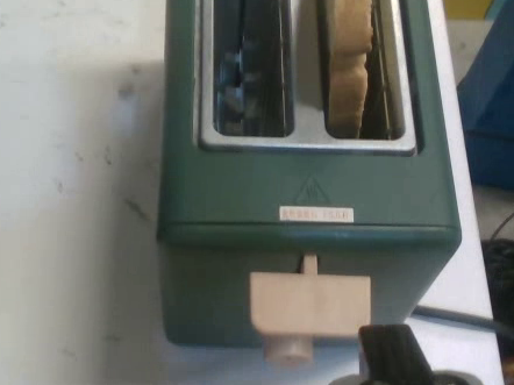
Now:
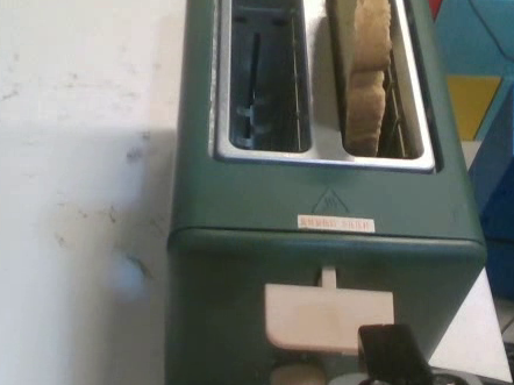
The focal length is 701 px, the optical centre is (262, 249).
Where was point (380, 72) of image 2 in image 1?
[362, 55]
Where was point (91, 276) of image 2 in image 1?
[90, 222]
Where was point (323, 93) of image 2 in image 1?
[308, 67]
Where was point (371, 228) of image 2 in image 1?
[350, 218]
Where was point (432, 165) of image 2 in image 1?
[412, 146]
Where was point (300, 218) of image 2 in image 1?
[282, 209]
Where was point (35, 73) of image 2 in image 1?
[21, 1]
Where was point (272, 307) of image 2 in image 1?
[257, 296]
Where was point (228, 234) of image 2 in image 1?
[213, 228]
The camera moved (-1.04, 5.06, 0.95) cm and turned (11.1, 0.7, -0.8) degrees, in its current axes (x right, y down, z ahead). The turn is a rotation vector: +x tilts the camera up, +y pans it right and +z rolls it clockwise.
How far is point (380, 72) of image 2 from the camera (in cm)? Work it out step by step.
Match in image 1: (362, 55)
Lens distortion: small
With the camera's turn undone = (362, 55) rotated by (-11.1, -0.7, 0.8) degrees = (352, 197)
Shift in y = 197 − 72 = 125 px
Pixels from centre = 197 − 249 = -52 px
Depth = (focal length × move down − pixels from centre × move ahead) / shift = (701 × 5.06 − (-52) × 0.95) / 125 = (3547.06 − (-49.4)) / 125 = 3596.46 / 125 = 28.8 cm
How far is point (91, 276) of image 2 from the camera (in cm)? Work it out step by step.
Match in image 1: (90, 222)
Lens distortion: small
With the camera's turn undone = (90, 222) rotated by (-11.1, -0.7, 0.8) degrees = (78, 356)
Shift in y = 356 − 276 = 80 px
Pixels from centre = 356 − 249 = 107 px
Depth = (focal length × move down − pixels from centre × move ahead) / shift = (701 × 5.06 − 107 × 0.95) / 80 = (3547.06 − 101.65) / 80 = 3445.41 / 80 = 43.1 cm
